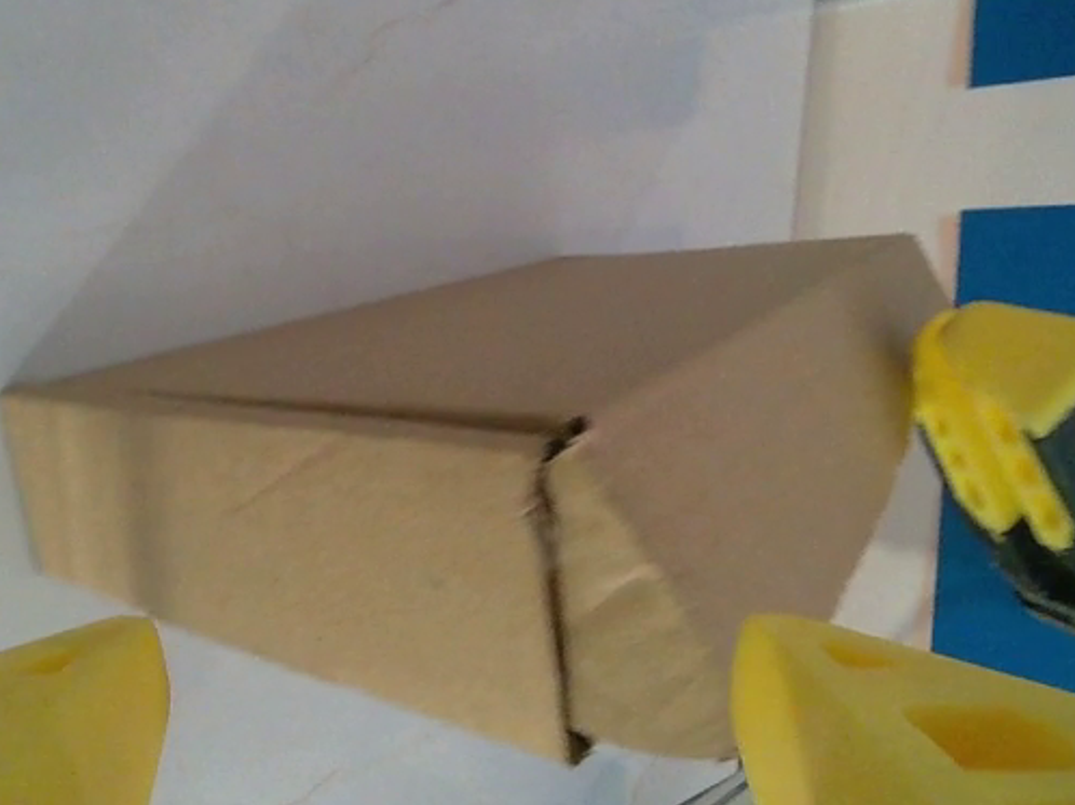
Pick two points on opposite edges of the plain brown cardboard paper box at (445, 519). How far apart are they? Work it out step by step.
Physical size ≈ 21.2 cm
Edges: (38, 546), (888, 490)
Size in the image = √((888 - 38)² + (546 - 490)²) = 852 px
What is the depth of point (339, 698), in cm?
31.5
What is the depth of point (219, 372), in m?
0.205
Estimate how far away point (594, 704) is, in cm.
12.3
